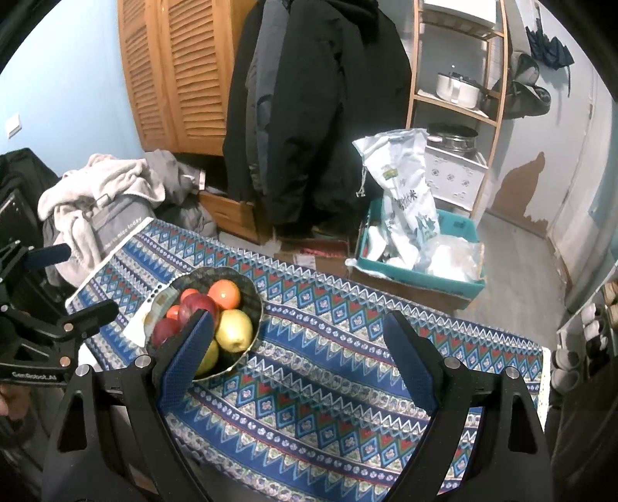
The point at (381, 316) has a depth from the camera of 0.410 m.
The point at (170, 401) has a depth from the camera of 0.065 m.
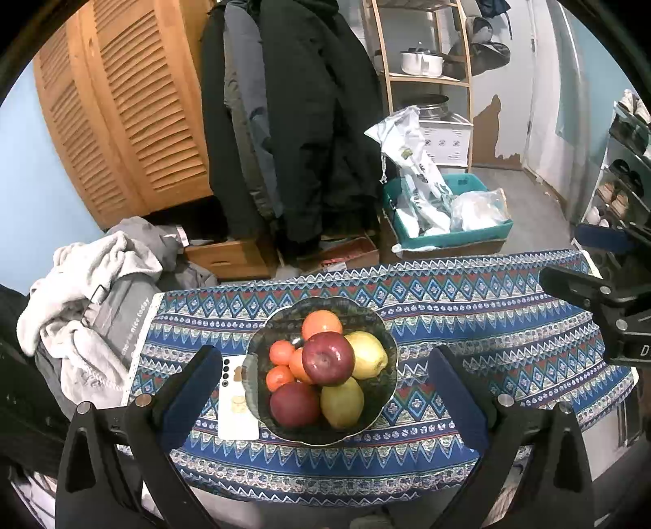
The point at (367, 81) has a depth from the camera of 0.501 m.
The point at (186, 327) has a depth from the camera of 0.464 m.
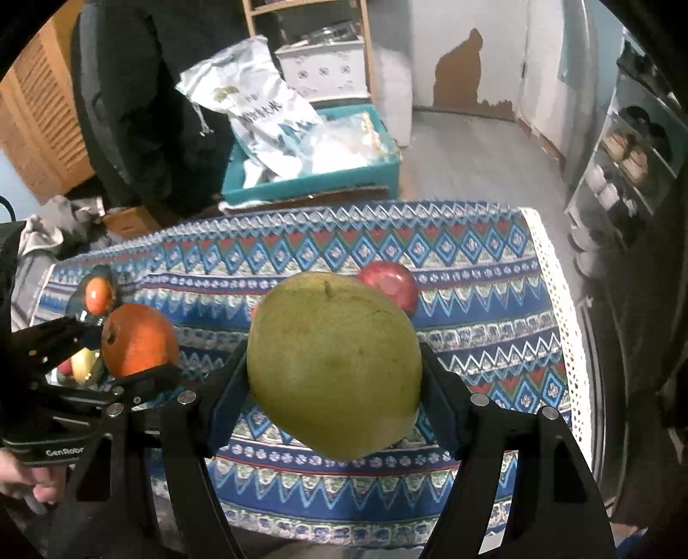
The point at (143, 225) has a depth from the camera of 0.820 m.
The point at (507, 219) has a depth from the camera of 0.304 m.
